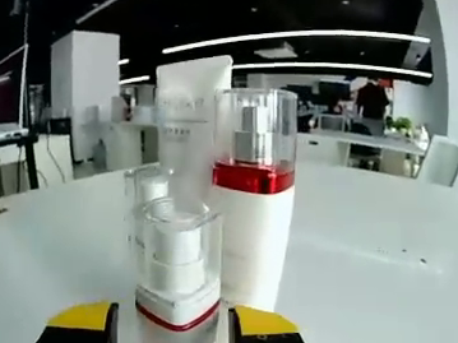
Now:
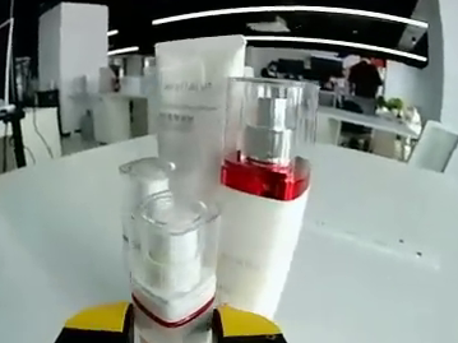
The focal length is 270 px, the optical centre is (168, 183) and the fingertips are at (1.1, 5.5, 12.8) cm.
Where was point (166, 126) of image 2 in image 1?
[167, 139]
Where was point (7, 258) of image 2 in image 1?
[16, 268]
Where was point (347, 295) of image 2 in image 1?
[351, 301]
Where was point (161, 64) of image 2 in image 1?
[161, 84]
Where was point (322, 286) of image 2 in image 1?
[326, 293]
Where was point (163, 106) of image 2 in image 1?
[164, 121]
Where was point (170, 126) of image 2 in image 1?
[170, 139]
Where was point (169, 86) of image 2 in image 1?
[167, 102]
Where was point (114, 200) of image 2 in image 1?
[121, 217]
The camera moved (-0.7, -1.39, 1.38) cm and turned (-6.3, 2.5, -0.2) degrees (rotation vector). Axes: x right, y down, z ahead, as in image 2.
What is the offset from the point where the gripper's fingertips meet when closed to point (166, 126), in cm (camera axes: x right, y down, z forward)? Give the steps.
Match in image 1: (167, 139)
Lens distortion: small
Without the rotation = (167, 139) rotated by (6.3, -2.5, 0.2) degrees = (155, 108)
Shift in y = 108 - 126 = -18 px
Pixels from centre = 108 - 183 = -75 px
Depth = (focal length × move down - pixels from centre × move ahead) / shift = (270 × (-1.39) - (-75) × 1.38) / (-18) = (-375.3 - (-103.5)) / (-18) = -271.8 / (-18) = 15.1 cm
Right of the camera = (x - centre x) × depth / focal length = (166 - 168) × 15.1 / 270 = -0.1 cm
Down from the camera = (y - centre y) × depth / focal length = (126 - 183) × 15.1 / 270 = -3.2 cm
From the fingertips = (right, down, depth) - fingertips = (-0.1, -3.2, 15.1) - (1.1, 5.5, 12.8) = (-1.2, -8.7, 2.3) cm
Between the fingers? no
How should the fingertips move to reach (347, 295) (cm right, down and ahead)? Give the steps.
Match in image 1: (351, 301)
Lens distortion: too large to triangulate
Estimated depth ≈ 18.5 cm
Right of the camera ≈ 15.7 cm
Down from the camera ≈ 9.9 cm
From the fingertips = (right, down, depth) - fingertips = (15.7, 9.9, 18.5) - (1.1, 5.5, 12.8) = (14.6, 4.4, 5.7) cm
Between the fingers? no
